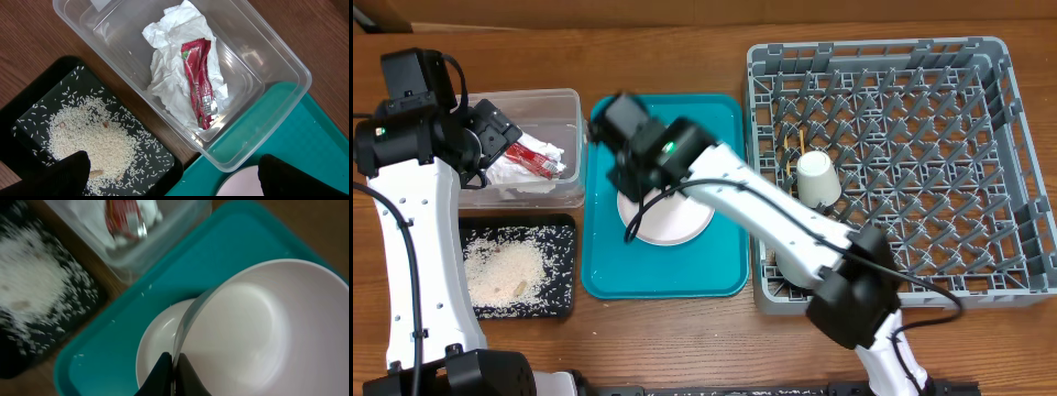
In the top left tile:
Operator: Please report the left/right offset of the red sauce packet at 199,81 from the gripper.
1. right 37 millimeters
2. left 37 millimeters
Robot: 1.
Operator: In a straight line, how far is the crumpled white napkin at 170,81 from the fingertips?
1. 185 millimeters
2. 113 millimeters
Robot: 1.
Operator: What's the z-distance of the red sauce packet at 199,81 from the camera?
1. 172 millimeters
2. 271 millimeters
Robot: 2.
